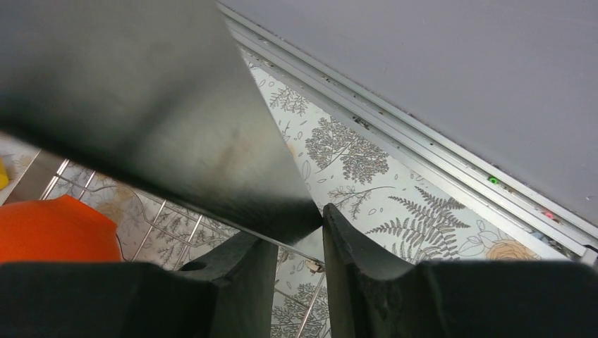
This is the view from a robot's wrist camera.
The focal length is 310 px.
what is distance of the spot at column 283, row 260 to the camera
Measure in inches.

11.7 in

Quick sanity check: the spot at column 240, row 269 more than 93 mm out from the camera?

Nope

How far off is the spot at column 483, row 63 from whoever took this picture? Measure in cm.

23.2 cm

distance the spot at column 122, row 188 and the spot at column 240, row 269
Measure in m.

0.330 m

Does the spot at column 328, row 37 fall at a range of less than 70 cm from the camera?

Yep

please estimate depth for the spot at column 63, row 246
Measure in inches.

8.1 in

